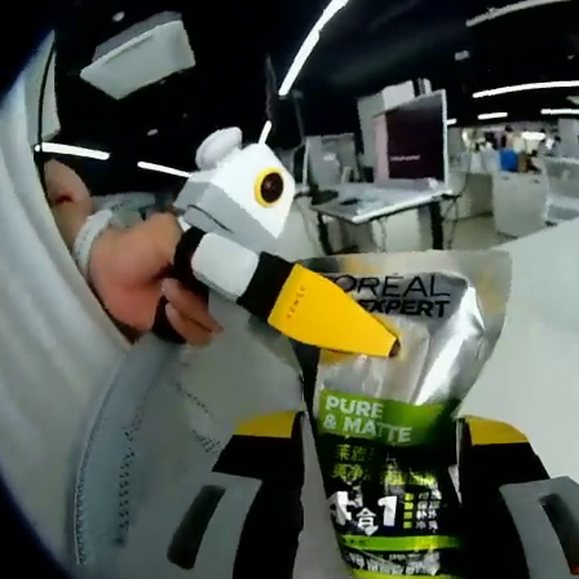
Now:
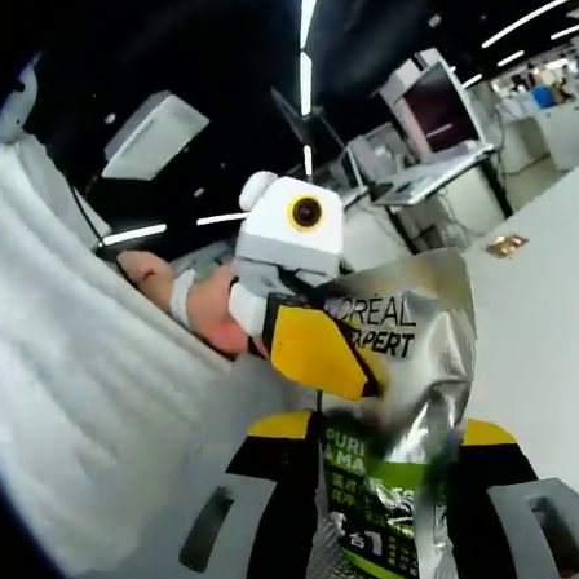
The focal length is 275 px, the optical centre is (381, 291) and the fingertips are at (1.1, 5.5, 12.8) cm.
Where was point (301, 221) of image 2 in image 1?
[263, 194]
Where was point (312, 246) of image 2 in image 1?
[262, 223]
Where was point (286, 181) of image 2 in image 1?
[261, 149]
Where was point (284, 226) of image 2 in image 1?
[248, 193]
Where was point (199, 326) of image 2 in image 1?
[97, 278]
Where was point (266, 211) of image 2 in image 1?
[237, 171]
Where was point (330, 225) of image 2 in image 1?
[282, 209]
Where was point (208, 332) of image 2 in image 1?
[106, 289]
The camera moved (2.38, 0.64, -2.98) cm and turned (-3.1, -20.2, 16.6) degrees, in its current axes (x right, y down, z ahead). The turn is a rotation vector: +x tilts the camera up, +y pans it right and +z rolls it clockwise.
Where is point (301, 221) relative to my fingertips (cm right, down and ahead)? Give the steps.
In image 1: (263, 194)
Lens distortion: too large to triangulate
Estimated depth: about 17.6 cm
Right of the camera: about -5.4 cm
Down from the camera: about -4.7 cm
From the fingertips = (right, down, depth) - fingertips = (-5.4, -4.7, 17.6) - (1.1, 5.5, 12.8) = (-6.5, -10.2, 4.8) cm
Is that point where the fingertips would close? no
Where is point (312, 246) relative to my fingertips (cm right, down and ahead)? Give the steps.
In image 1: (262, 223)
Lens distortion: too large to triangulate
Estimated depth: about 18.3 cm
Right of the camera: about -4.8 cm
Down from the camera: about -3.1 cm
From the fingertips = (right, down, depth) - fingertips = (-4.8, -3.1, 18.3) - (1.1, 5.5, 12.8) = (-5.9, -8.6, 5.5) cm
Is that point where the fingertips would close? no
